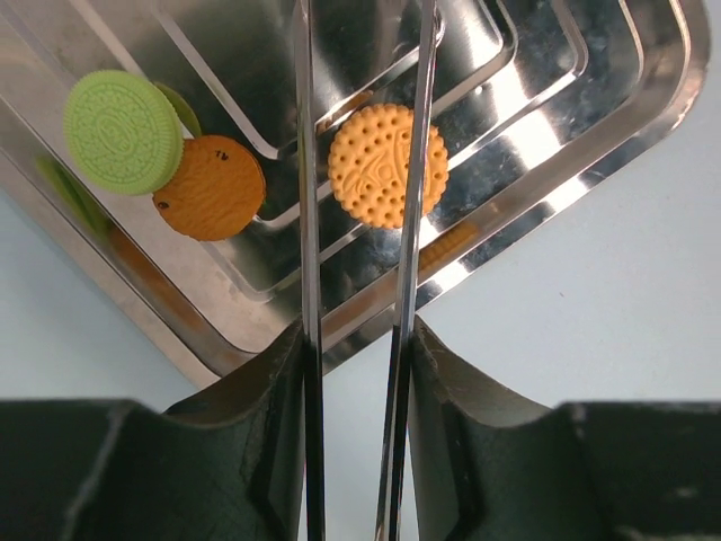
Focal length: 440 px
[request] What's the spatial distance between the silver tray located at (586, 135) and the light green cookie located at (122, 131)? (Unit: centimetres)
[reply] 18.7 cm.
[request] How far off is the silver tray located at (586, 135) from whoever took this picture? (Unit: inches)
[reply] 7.4 in.
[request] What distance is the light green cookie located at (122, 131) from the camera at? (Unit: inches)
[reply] 6.3 in.
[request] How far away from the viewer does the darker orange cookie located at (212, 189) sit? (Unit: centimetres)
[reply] 17.4 cm.
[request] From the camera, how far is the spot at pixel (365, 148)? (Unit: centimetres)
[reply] 17.0 cm.
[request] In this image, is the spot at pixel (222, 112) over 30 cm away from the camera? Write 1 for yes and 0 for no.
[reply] 0
